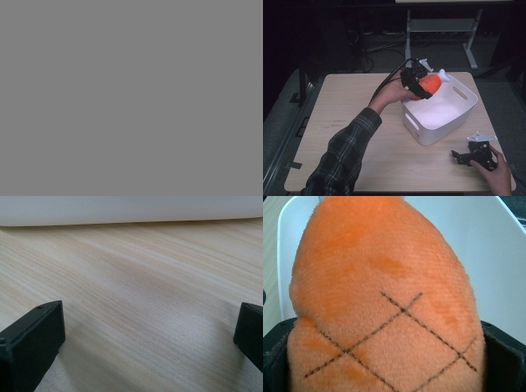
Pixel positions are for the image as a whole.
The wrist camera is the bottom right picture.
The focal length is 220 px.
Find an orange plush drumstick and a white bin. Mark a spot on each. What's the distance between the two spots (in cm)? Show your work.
Orange plush drumstick: pixel (386, 327), depth ≈ 6.2 cm
White bin: pixel (521, 282), depth ≈ 18.0 cm
Offset across the image ≈ 12.9 cm
Depth offset = 18.0 - 6.2 = 11.8 cm
Distance = sqrt(offset across the image^2 + depth offset^2) = sqrt(12.9^2 + 11.8^2) = 17.5 cm
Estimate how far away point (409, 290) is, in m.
0.06
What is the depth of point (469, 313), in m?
0.07
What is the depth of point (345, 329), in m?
0.06
